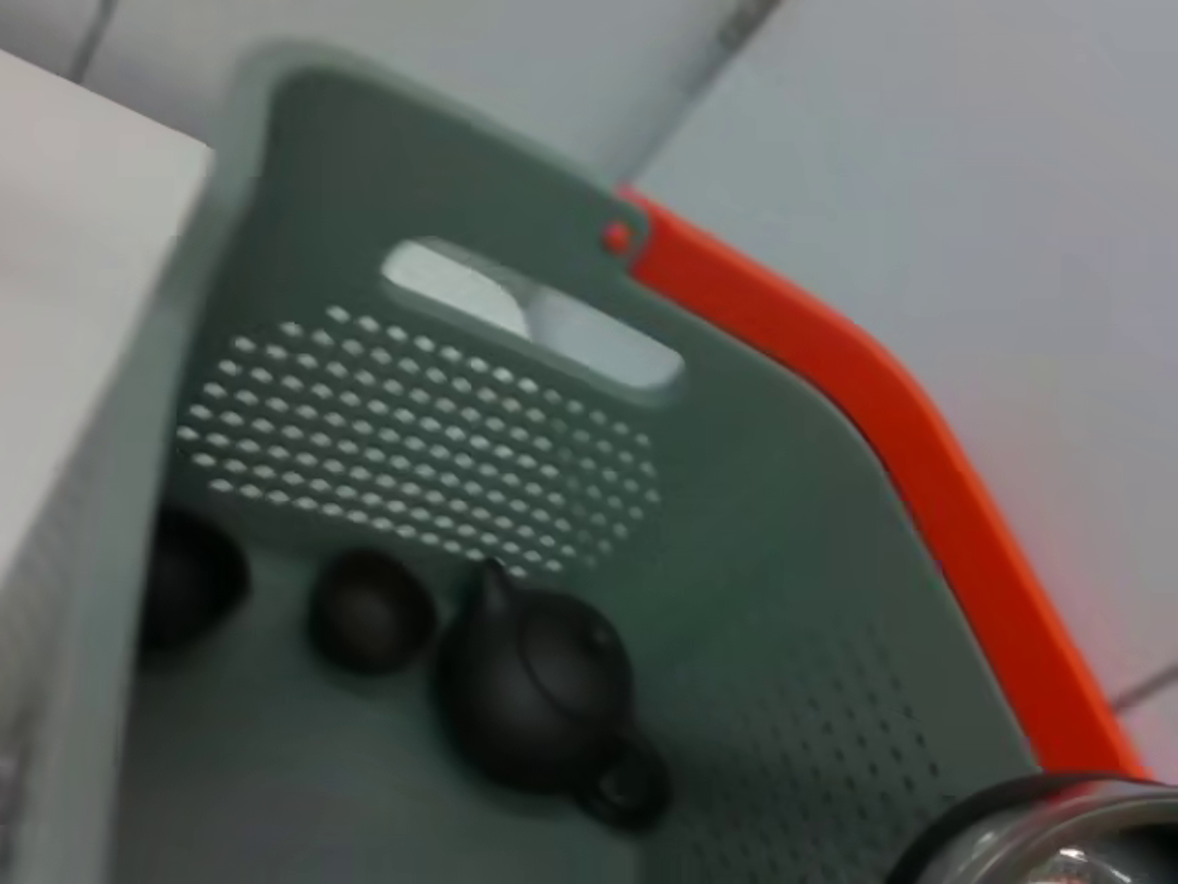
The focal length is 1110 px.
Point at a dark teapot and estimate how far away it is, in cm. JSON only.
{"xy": [536, 700], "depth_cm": 38.8}
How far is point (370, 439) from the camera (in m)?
0.369
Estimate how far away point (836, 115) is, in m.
0.522
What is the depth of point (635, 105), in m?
0.592
